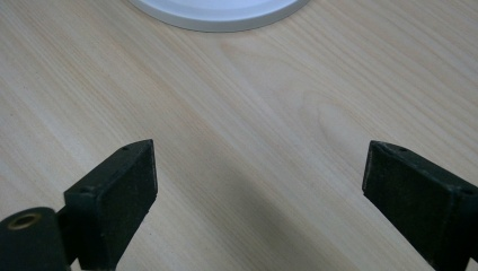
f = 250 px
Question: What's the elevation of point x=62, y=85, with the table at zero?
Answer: 0.0 cm

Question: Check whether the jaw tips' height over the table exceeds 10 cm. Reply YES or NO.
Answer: NO

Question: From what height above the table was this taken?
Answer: 16.3 cm

